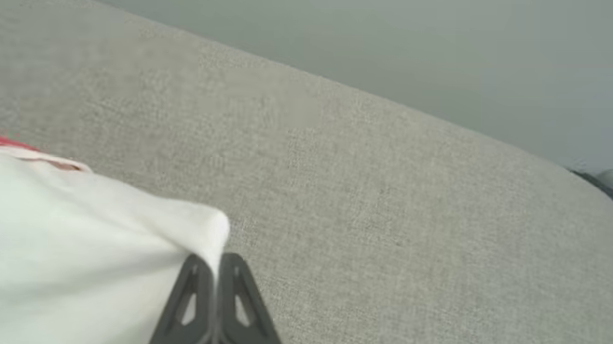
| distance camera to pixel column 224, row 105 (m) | 0.302 |
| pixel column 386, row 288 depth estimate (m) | 0.264 |
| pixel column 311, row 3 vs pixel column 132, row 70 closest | pixel column 132, row 70 |
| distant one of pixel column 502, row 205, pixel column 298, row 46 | pixel column 298, row 46 |
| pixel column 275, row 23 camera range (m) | 0.535 |
